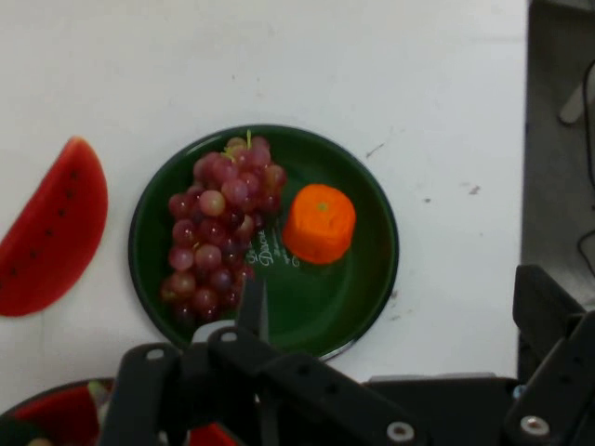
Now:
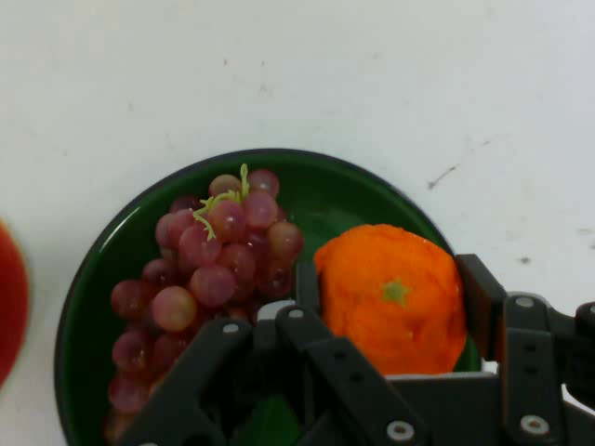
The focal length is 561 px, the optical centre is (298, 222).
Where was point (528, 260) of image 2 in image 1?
[429, 200]
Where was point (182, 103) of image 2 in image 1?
[204, 100]
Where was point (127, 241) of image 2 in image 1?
[173, 177]
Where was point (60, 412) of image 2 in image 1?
[133, 275]
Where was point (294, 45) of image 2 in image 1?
[278, 66]
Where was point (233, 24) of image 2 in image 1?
[238, 51]
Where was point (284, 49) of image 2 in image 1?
[272, 68]
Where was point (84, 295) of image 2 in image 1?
[146, 207]
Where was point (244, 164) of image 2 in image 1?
[249, 130]
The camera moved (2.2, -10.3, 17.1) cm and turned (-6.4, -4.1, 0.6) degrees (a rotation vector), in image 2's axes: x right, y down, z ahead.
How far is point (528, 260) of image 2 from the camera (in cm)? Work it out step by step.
In image 1: (429, 200)
Lens distortion: small
Without the rotation = (429, 200) rotated by (6.4, 4.1, -0.6) degrees = (473, 134)
Shift in y = 134 - 260 = -126 px
Pixels from centre = 134 - 222 = -88 px
Depth = (focal length * move down - pixels from centre * move ahead) / shift = (561 * (-10.3) - (-88) * 17.1) / (-126) = (-5778.3 - (-1504.8)) / (-126) = -4273.5 / (-126) = 33.9 cm
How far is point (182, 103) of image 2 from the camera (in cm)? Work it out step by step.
In image 1: (204, 100)
Lens distortion: small
Without the rotation = (204, 100) rotated by (6.4, 4.1, -0.6) degrees = (241, 35)
Shift in y = 35 - 103 = -68 px
Pixels from centre = 35 - 222 = -187 px
Depth = (focal length * move down - pixels from centre * move ahead) / shift = (561 * (-10.3) - (-187) * 17.1) / (-68) = (-5778.3 - (-3197.7)) / (-68) = -2580.6 / (-68) = 37.9 cm
